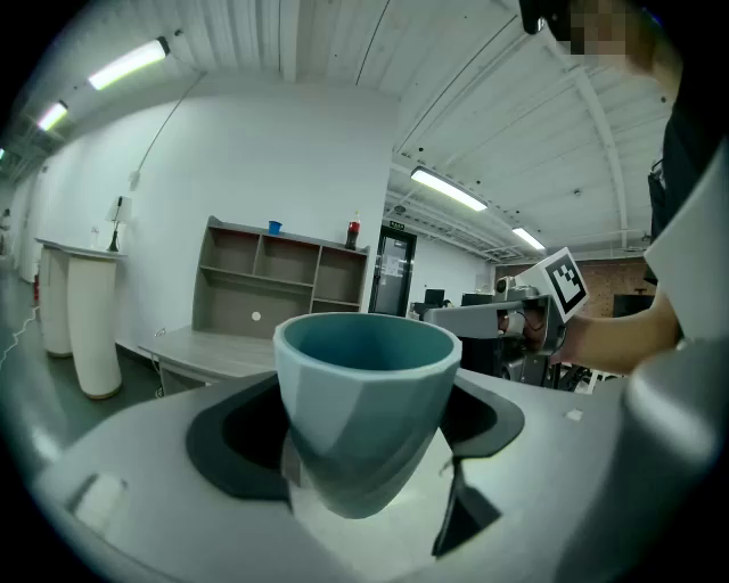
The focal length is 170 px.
**What's the depth of the cup at pixel 365,404 in this frame? Use a full sentence.**
The cup at pixel 365,404 is at a depth of 5 cm.

**How much farther than point 449,173 is point 460,239 from the camera? Use a full sentence.**
The camera's distance to point 460,239 is greater than its distance to point 449,173 by 202 cm.

**Check which of point 424,177 and point 360,302 is farther from the camera. Use a full sentence.**
When point 424,177 and point 360,302 are compared by camera distance, the farther is point 424,177.

**How much distance separates the camera from point 313,153? Use a full sentence.**
In this image, the depth of point 313,153 is roughly 94 cm.

**So how far away from us is point 260,205 in this picture? Use a full sentence.**
Along the camera's viewing axis, point 260,205 is 87 cm out.

**Find the distance between the cup at pixel 365,404 and point 260,205. Use a full sentence.**
Measured point to point, the cup at pixel 365,404 and point 260,205 are 115 cm apart.

**Distance, point 360,302 to point 460,239? Use a full sentence.**
Taking depth into account, point 360,302 and point 460,239 are 424 cm apart.

